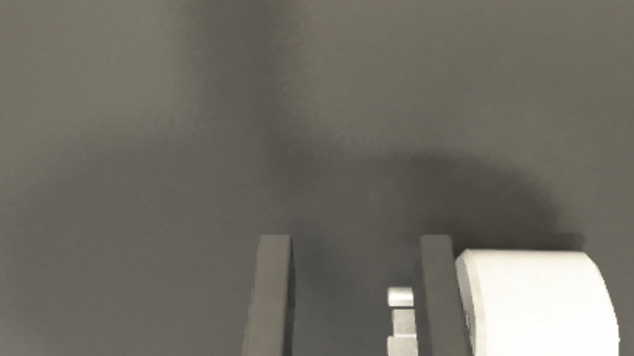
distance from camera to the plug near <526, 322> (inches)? The distance between the lens and the plug near <526, 322> is 5.3 inches.
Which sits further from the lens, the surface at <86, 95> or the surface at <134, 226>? Comparing how far the surface at <134, 226> and the surface at <86, 95> are from the camera, the farther is the surface at <134, 226>.
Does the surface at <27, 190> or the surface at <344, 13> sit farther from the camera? When the surface at <27, 190> and the surface at <344, 13> are compared by camera distance, the farther is the surface at <27, 190>.
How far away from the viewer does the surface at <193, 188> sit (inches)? In this image, the depth of the surface at <193, 188> is roughly 5.6 inches.
